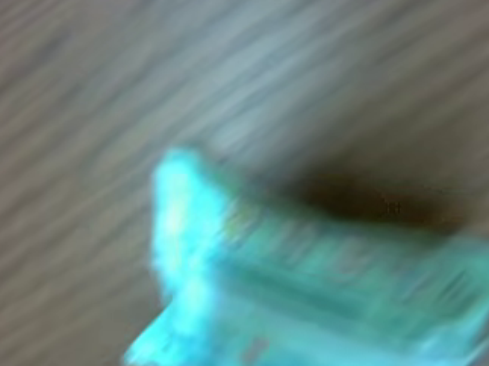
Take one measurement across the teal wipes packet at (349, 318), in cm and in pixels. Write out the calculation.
True size ≈ 13.3 cm
Endpoints: (154, 262), (477, 356)
Size in the image = √((477 - 154)² + (356 - 262)²) = 336 px
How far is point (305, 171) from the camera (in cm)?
18.1
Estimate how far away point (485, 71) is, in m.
0.167
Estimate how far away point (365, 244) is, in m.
0.185
